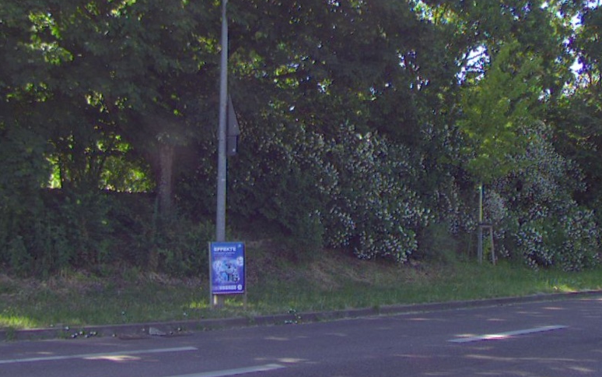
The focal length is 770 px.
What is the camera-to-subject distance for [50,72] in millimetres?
13355

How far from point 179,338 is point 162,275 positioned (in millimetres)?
4807

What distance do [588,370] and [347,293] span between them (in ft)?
25.2

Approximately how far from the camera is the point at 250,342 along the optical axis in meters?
10.5

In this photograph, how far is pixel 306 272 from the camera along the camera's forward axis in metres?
18.0

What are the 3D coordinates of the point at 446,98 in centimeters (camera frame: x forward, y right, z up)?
(2590, 473, 280)

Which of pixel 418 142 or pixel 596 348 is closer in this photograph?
pixel 596 348

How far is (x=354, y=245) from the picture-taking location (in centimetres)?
2084

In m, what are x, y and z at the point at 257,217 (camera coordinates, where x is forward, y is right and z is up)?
(19.88, -1.13, -0.72)

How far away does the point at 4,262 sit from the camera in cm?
1402

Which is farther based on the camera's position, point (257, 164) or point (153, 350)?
point (257, 164)

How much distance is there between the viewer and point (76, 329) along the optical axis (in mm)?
10964

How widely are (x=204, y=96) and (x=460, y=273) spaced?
8839 millimetres

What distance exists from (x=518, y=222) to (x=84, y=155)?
42.8 feet

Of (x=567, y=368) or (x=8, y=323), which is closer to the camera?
(x=567, y=368)

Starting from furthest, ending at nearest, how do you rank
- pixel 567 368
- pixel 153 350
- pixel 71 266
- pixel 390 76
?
pixel 390 76, pixel 71 266, pixel 153 350, pixel 567 368

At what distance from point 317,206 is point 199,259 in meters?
5.26

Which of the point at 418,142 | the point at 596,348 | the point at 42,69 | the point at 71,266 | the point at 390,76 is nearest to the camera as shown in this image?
the point at 596,348

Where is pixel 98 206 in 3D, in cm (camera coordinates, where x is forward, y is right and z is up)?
(1665, -446, -37)

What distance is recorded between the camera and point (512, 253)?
24.2 metres

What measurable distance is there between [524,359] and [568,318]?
5.09 metres

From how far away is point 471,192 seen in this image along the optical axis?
2576 cm

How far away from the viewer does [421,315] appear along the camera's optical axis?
14.4 m
